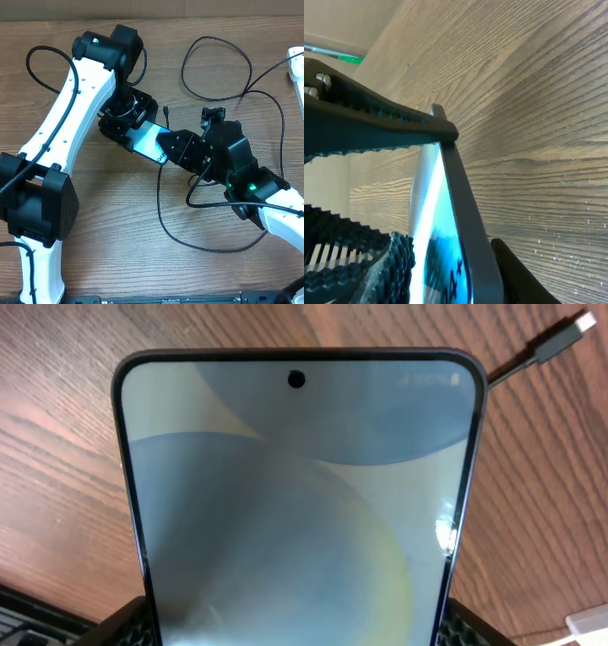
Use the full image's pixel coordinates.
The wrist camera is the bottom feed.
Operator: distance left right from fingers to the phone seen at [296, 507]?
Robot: 0.3 centimetres to the right.
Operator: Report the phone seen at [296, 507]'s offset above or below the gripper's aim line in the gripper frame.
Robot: 3.6 centimetres up.
